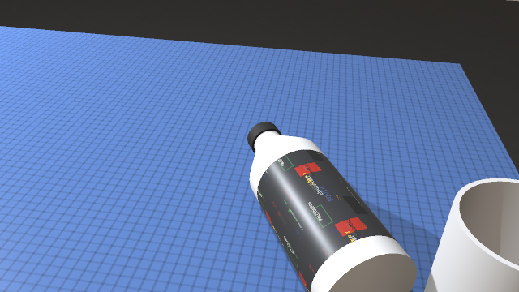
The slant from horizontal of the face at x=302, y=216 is 45 degrees.
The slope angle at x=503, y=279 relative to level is 90 degrees.
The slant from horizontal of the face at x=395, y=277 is 90 degrees.
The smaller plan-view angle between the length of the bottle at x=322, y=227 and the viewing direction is 21 degrees.
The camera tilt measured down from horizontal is 33 degrees.
